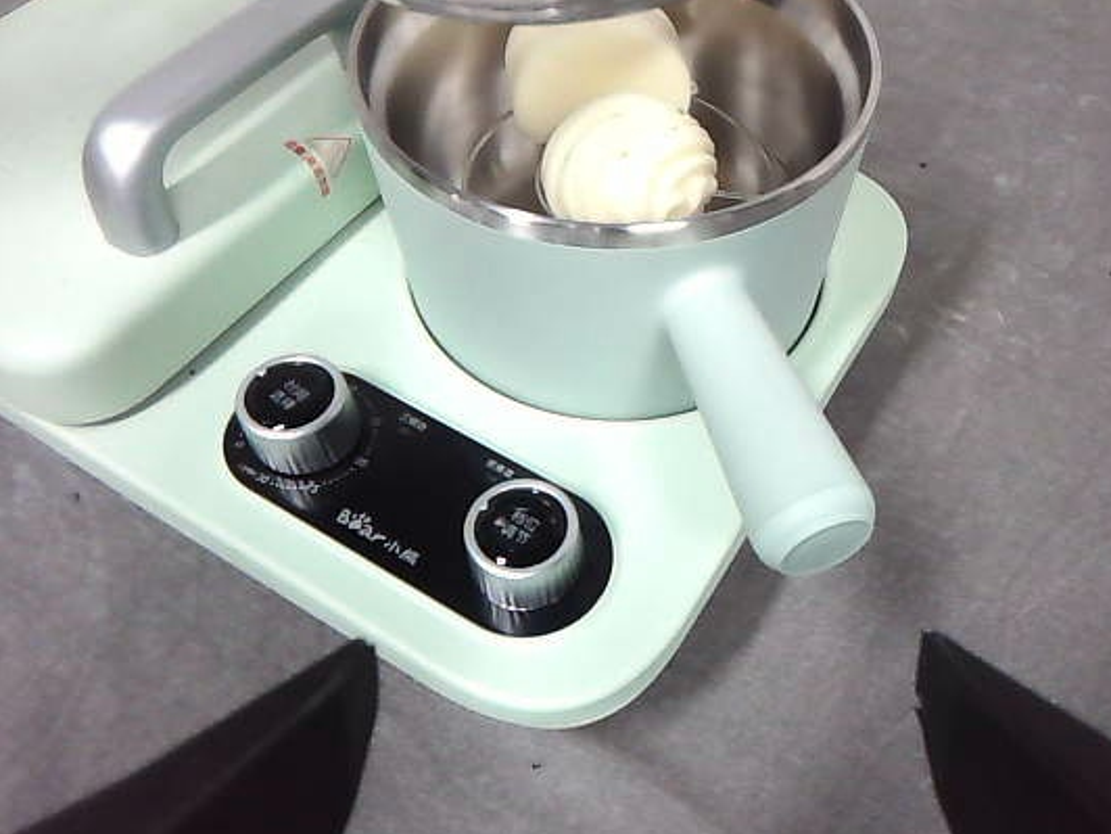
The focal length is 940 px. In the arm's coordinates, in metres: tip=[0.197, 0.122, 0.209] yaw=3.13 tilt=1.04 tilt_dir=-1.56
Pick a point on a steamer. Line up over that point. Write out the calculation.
Steamer: at (592, 299)
Spot straight below the gripper: below the image
Offset right in the image ~ -0.019 m
Offset up in the image ~ 0.140 m
Image right, in the arm's axes = (cos(yaw), sin(yaw)) = (cos(3.13), sin(3.13)) = (-1.000, 0.012)
Image up, in the arm's axes = (-sin(yaw), cos(yaw)) = (-0.012, -1.000)
Move = offset right * image right + offset up * image up = -0.019 * (-1.000, 0.012) + 0.140 * (-0.012, -1.000) = (0.017, -0.140) m
New position = tip + move = (0.197, 0.122) + (0.017, -0.140) = (0.214, -0.018) m
Distance to move = sqrt(0.017**2 + (-0.140)**2) = 0.141 m
Lined up already (within 0.02 m)? 0.141 >= 0.02, so no
